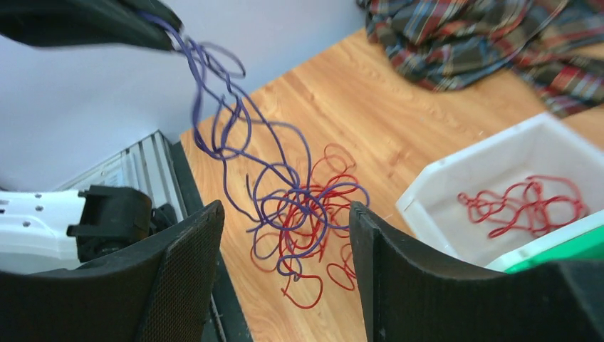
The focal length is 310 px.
Please report the distance between the fingertips and the white bin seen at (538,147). [centimetres] Format: JSON
Answer: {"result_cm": 33.7}
